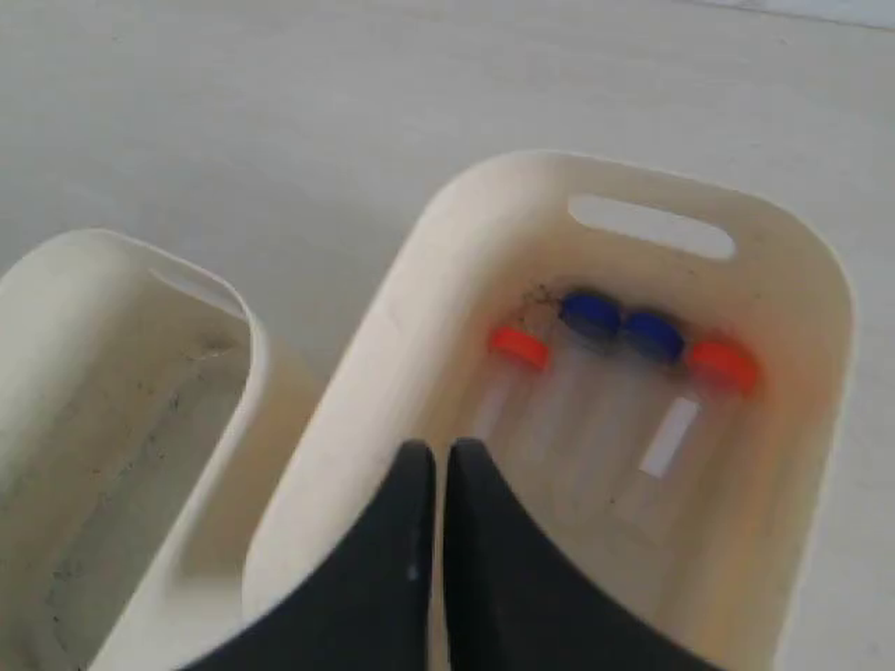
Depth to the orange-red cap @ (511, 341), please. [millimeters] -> Along the camera's viewing axis, the orange-red cap @ (511, 341) is 405mm out.
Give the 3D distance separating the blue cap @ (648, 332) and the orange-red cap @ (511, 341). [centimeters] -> A straight line from the blue cap @ (648, 332) to the orange-red cap @ (511, 341) would be 7.7cm long.
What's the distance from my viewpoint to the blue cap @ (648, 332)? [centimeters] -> From the viewpoint of this photo, the blue cap @ (648, 332) is 38.5cm away.
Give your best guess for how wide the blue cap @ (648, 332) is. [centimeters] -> Width-wise, the blue cap @ (648, 332) comes in at 3.4cm.
